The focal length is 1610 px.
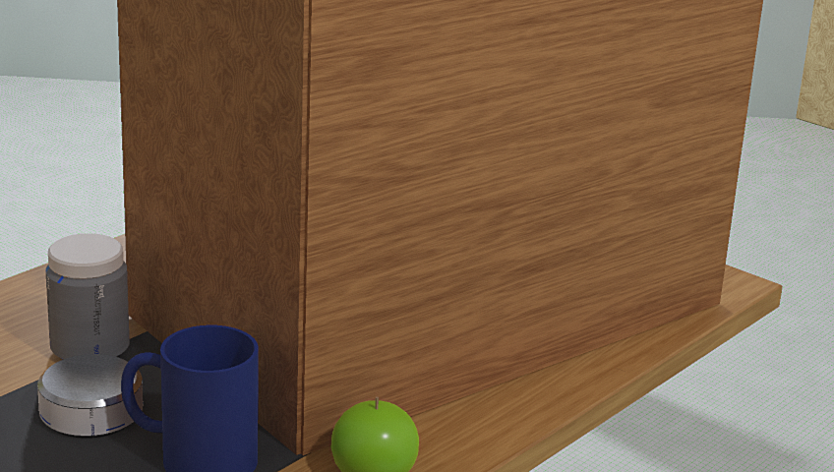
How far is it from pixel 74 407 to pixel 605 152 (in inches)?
19.58

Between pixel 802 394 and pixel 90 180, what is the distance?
1.54 meters

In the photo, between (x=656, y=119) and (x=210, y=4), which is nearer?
(x=210, y=4)

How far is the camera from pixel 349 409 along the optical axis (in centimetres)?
126.5

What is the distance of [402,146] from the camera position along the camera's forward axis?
1.24m

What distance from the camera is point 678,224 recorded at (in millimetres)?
1493

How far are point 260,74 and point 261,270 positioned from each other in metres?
0.17

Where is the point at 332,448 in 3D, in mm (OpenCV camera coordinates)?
(-66, 167, 1259)

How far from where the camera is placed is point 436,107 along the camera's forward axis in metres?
1.25

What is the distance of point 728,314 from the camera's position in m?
1.57

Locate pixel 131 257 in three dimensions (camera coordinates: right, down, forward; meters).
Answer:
(-0.261, 0.019, 1.468)

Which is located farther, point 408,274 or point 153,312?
point 153,312

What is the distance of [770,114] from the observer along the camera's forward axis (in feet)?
12.80

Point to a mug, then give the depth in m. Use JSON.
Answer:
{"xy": [203, 399], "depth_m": 1.221}

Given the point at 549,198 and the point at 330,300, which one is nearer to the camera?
the point at 330,300

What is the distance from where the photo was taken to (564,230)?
1398 mm

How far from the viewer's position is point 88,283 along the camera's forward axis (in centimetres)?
137.8

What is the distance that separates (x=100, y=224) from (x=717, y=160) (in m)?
1.92
